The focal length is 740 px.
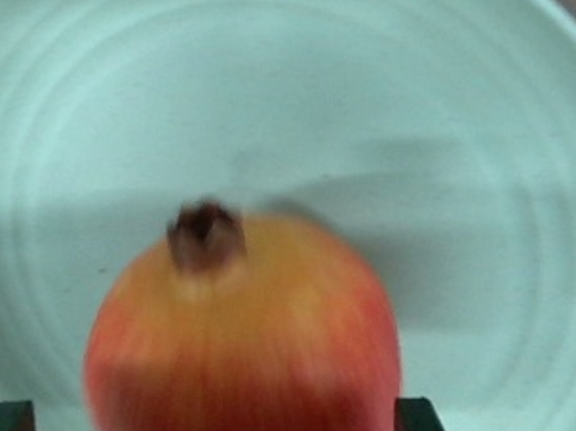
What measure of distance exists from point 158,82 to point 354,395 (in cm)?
9.6

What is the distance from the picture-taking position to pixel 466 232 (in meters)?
0.20

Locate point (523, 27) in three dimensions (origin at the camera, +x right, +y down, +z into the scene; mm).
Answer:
(53, -42, 164)

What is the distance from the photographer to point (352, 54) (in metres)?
0.18

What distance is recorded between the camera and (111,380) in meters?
0.17

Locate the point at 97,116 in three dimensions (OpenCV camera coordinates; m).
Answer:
(-0.054, -0.028, 0.204)

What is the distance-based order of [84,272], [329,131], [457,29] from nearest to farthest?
[457,29] < [329,131] < [84,272]

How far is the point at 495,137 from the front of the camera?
184 millimetres

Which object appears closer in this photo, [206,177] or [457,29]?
[457,29]

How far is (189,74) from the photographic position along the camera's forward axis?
19.5 centimetres

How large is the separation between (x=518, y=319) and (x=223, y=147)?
0.305 feet

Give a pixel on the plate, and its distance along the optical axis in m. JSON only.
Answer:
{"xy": [278, 61], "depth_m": 0.189}

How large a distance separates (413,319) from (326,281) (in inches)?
1.91

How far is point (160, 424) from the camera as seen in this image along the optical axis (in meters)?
0.17

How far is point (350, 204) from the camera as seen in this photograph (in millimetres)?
203

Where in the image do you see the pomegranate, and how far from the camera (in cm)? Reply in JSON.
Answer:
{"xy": [244, 371], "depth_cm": 16.2}

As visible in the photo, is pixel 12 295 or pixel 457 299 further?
pixel 12 295

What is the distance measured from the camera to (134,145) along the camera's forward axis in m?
0.21

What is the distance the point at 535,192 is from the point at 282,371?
7.9 centimetres
